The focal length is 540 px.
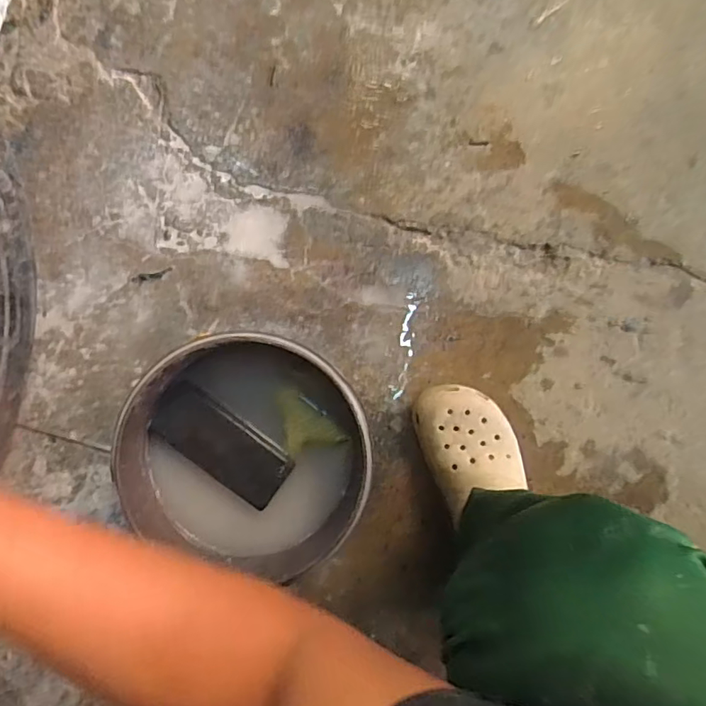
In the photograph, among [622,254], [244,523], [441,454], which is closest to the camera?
[244,523]

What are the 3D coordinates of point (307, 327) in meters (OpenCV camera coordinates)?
(-0.062, -0.034, 0.717)

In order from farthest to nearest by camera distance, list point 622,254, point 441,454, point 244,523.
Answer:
1. point 622,254
2. point 441,454
3. point 244,523

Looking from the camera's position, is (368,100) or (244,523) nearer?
(244,523)

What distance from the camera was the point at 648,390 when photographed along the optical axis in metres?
0.739

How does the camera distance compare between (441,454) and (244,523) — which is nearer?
(244,523)

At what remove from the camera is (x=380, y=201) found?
0.728 m

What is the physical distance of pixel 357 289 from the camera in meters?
0.723

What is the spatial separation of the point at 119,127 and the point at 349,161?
31.2 centimetres

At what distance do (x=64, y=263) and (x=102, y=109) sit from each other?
21.3 cm

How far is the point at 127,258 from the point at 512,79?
1.916 feet

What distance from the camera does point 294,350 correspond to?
1.560 ft

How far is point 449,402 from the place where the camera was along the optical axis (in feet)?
2.213

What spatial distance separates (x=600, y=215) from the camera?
0.744 meters

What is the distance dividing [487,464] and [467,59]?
1.799 feet

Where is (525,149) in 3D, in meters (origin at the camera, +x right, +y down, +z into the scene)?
(0.237, -0.281, 0.750)

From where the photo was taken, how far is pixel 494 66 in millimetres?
749

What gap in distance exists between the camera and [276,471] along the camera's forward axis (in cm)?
53.1

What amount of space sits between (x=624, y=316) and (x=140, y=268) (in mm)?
653

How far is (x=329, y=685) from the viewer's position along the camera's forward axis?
0.293 meters

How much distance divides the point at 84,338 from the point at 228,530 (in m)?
0.343

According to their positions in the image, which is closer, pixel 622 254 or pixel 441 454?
pixel 441 454

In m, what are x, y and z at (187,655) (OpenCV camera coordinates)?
(-0.092, 0.167, 0.298)
